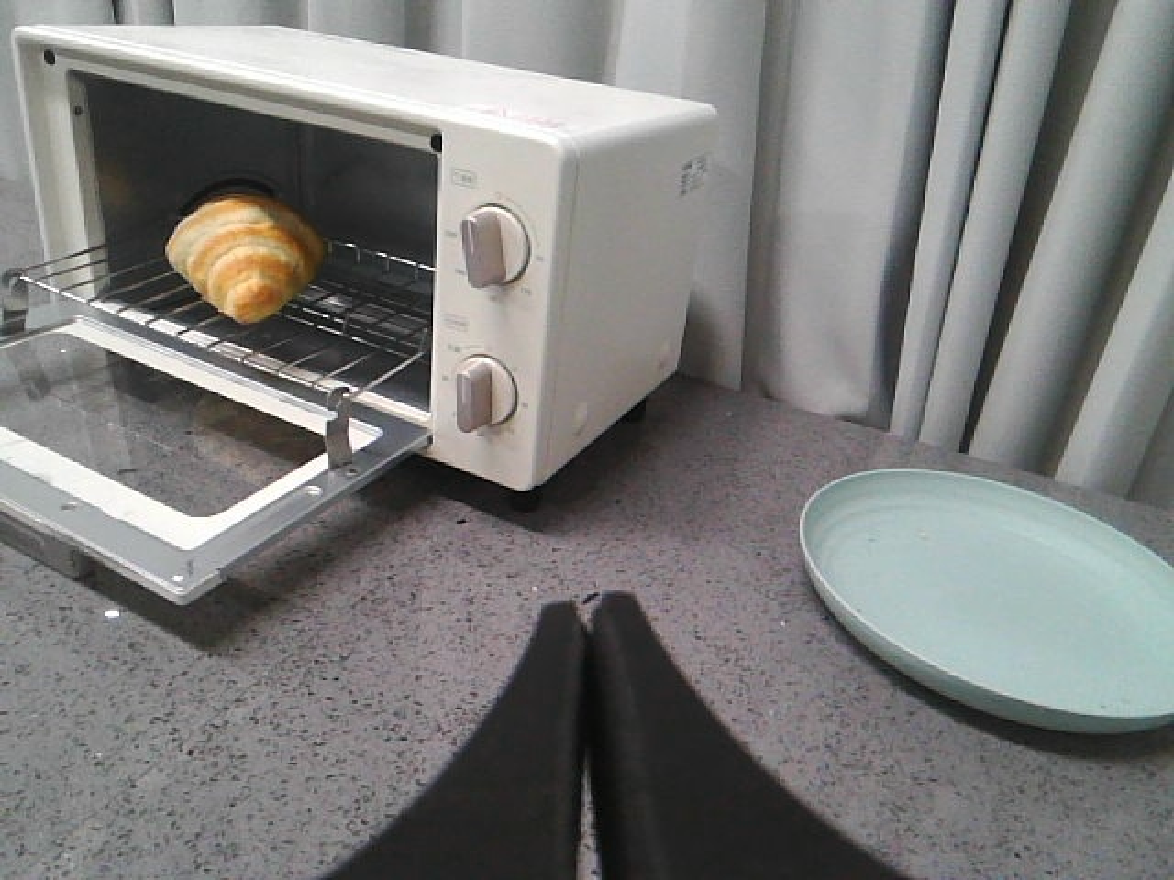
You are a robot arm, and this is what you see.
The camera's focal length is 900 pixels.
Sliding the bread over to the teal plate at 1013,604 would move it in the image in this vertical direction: down.
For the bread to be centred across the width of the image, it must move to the right.
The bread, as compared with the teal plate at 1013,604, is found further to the left in the image.
